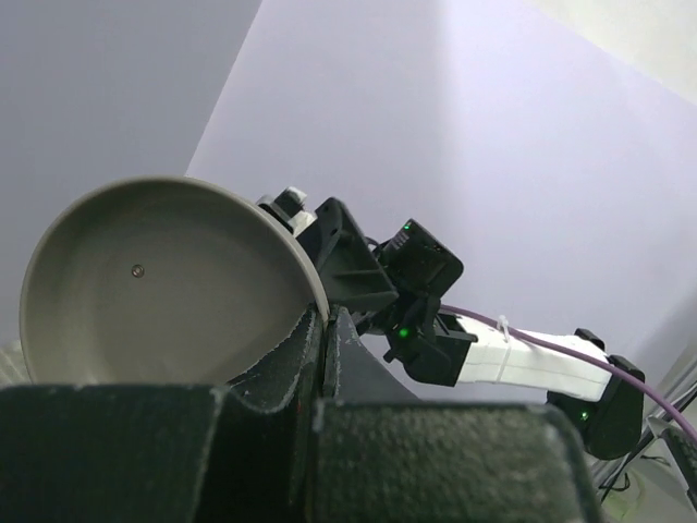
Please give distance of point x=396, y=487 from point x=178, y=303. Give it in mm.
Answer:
about 151 mm
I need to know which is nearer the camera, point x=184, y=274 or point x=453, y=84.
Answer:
point x=184, y=274
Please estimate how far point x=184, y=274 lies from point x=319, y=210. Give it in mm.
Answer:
about 196 mm
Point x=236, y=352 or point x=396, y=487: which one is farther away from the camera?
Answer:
point x=236, y=352
